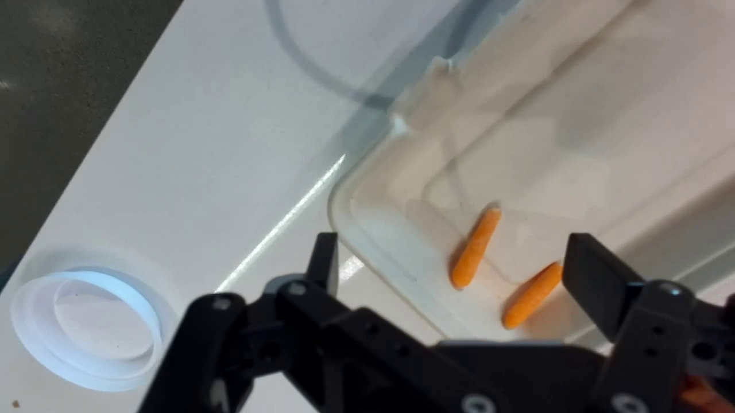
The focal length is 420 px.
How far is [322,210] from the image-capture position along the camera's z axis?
8.89 inches

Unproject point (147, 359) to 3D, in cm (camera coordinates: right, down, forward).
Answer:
(-15.0, 10.2, 28.5)

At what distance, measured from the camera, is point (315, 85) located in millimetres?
198

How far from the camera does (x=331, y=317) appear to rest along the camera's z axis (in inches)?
3.81

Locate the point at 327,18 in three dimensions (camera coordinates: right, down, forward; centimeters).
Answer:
(-1.9, -8.3, 18.5)

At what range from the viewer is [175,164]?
0.735 ft

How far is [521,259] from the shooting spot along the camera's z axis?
22.0cm

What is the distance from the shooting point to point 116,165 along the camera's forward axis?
22.8 centimetres

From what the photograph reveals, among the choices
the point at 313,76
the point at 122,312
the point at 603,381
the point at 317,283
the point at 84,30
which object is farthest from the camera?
the point at 84,30

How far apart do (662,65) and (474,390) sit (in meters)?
0.174

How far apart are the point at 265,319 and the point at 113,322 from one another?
0.725 feet

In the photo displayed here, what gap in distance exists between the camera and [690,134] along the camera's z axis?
18.6 cm

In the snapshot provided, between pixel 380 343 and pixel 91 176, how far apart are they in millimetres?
219

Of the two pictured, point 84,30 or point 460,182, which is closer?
point 460,182

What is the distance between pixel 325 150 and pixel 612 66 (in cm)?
13.3

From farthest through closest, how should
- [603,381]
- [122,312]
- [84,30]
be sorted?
[84,30] → [122,312] → [603,381]

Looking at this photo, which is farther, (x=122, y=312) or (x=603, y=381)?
(x=122, y=312)

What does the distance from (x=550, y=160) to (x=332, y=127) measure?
105 mm

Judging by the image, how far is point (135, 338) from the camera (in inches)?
11.06

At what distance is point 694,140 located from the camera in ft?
0.615

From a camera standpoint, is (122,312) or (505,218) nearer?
(505,218)

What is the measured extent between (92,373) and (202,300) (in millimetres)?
255

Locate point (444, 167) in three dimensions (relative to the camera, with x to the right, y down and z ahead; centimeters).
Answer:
(3.6, -2.0, 20.5)
